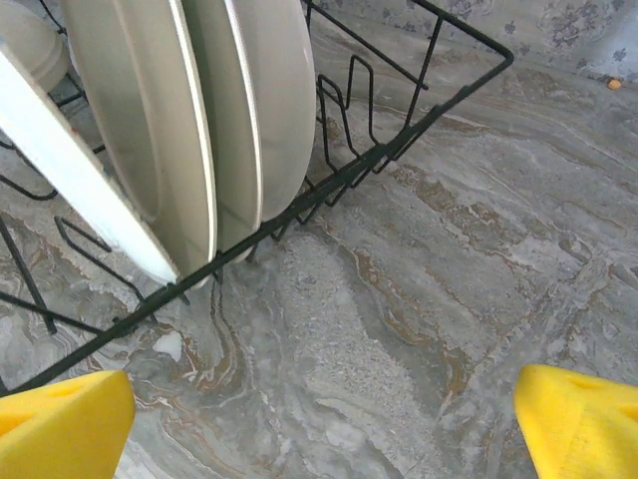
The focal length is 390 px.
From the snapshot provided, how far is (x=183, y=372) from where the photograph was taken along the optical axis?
0.864 feet

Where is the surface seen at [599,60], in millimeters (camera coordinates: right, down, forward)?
(305, -196, 421)

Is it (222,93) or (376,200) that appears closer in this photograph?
(222,93)

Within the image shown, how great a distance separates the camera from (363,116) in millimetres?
384

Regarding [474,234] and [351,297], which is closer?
[351,297]

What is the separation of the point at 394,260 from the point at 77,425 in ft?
0.836

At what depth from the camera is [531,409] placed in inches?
3.46

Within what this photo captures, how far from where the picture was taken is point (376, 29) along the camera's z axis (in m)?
0.456

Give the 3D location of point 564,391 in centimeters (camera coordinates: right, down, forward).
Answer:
(4.9, 3.0, 7.7)

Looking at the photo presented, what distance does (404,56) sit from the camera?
0.432 metres

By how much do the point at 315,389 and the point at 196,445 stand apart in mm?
81

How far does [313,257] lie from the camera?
1.006 feet

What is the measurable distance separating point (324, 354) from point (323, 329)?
0.058ft

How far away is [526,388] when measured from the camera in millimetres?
89

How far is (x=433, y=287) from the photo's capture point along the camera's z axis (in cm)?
29.5

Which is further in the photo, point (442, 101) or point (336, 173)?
point (442, 101)

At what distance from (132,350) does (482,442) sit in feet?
0.791

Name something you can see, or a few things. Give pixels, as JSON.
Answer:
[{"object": "plate", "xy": [70, 160]}, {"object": "rack", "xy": [419, 111]}]
